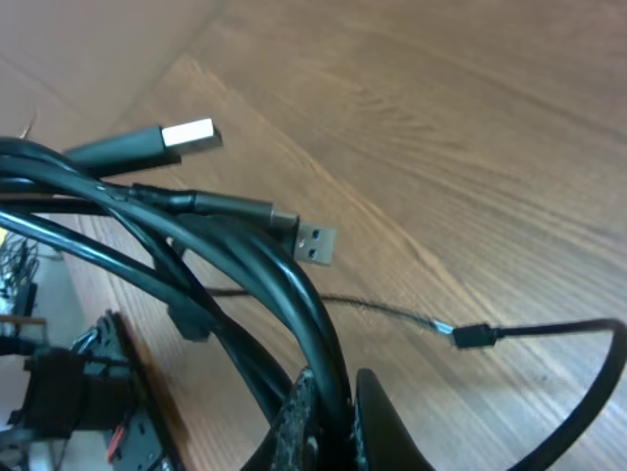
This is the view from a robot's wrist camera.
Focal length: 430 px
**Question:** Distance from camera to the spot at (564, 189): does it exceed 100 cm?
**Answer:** no

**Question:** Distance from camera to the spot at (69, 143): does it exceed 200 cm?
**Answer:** no

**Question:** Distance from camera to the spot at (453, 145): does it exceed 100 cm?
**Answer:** no

